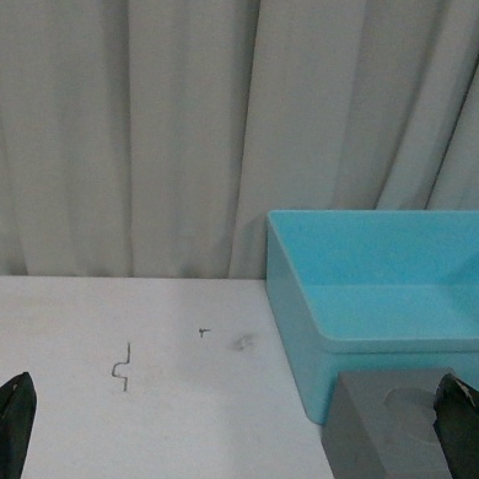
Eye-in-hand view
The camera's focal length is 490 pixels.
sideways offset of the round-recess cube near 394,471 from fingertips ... 11.9 centimetres right
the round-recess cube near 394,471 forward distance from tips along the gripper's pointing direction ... 11.5 centimetres
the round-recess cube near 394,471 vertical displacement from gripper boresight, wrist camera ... 17.6 centimetres down
